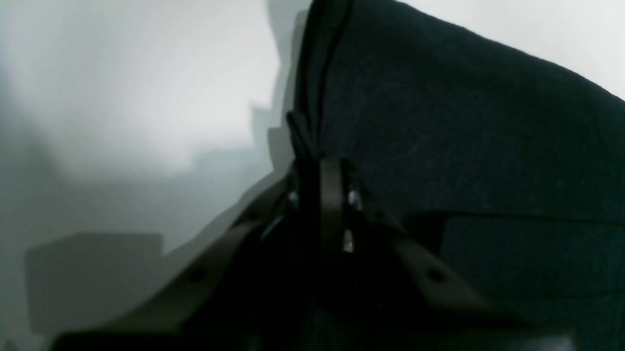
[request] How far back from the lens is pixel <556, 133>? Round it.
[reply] Approximately 15cm.
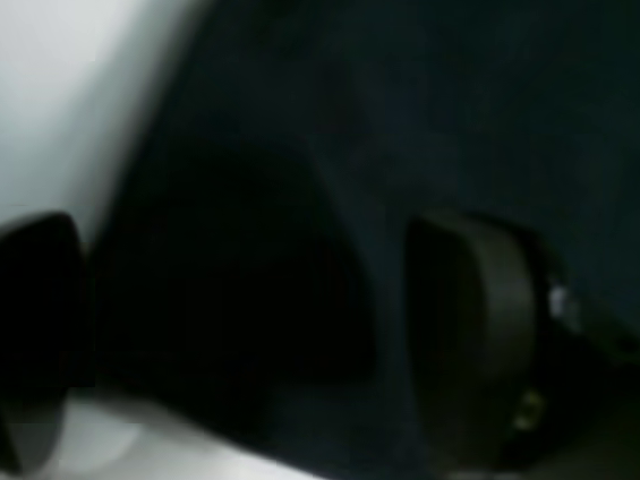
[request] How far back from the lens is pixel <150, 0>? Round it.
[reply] Approximately 13cm.
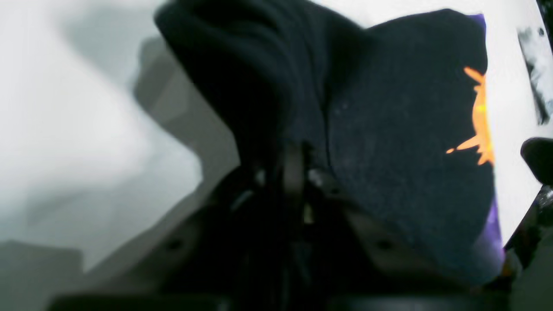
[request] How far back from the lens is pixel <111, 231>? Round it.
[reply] Approximately 10cm.
